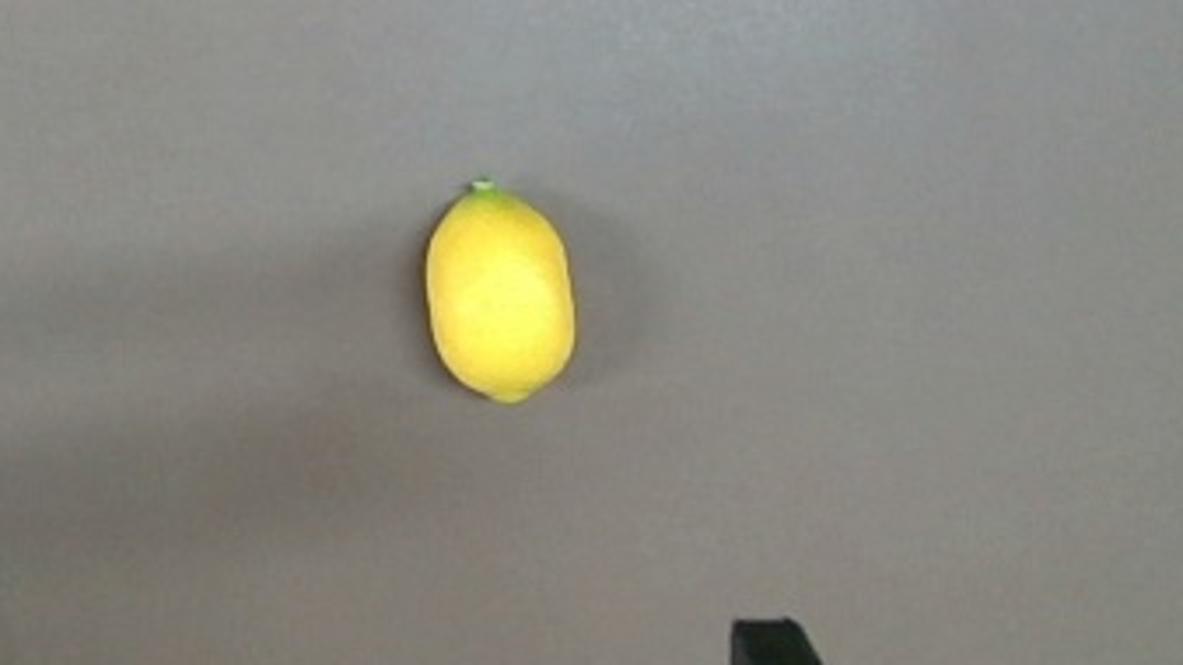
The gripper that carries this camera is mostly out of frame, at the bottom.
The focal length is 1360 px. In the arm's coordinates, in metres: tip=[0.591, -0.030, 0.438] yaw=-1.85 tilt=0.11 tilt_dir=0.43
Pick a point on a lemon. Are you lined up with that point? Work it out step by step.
Lemon: at (498, 274)
Going straight down, the gripper lands at: (458, 263)
Error right in the image ≈ 0.017 m
Error up in the image ≈ -0.004 m
Image right, in the arm's axes = (cos(yaw), sin(yaw)) = (cos(-1.85), sin(-1.85)) = (-0.276, -0.961)
Image up, in the arm's axes = (-sin(yaw), cos(yaw)) = (0.961, -0.276)
Move = error right * image right + error up * image up = 0.017 * (-0.276, -0.961) + (-0.004) * (0.961, -0.276) = (-0.009, -0.015) m
Goal = tip + move = (0.591, -0.030) + (-0.009, -0.015) = (0.582, -0.045) m
Distance to move = sqrt((-0.009)^2 + (-0.015)^2) = 0.017 m
Lined up (within 0.02 m)? 0.017 < 0.02, so yes
